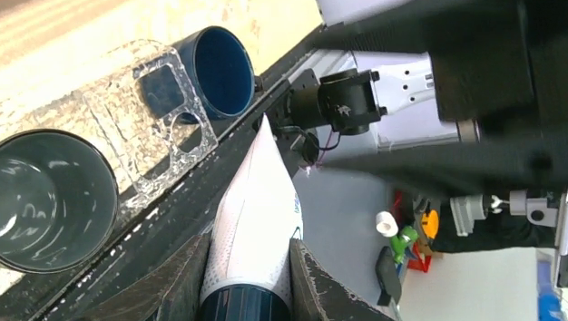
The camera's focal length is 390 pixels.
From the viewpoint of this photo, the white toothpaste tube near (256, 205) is 6 inches away.
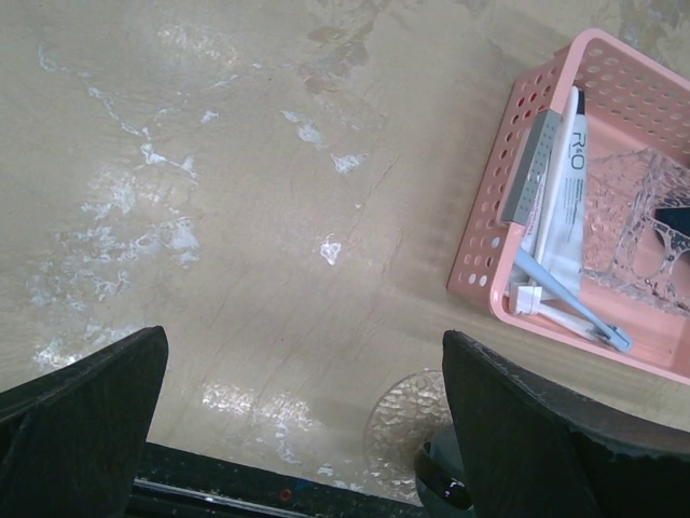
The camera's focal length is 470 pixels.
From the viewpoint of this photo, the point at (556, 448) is 3 inches away.
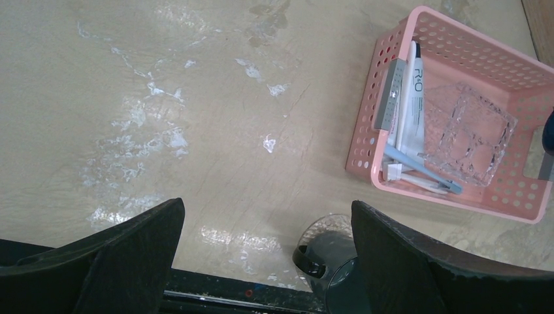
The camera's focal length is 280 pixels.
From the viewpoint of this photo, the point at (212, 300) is 14 inches away.
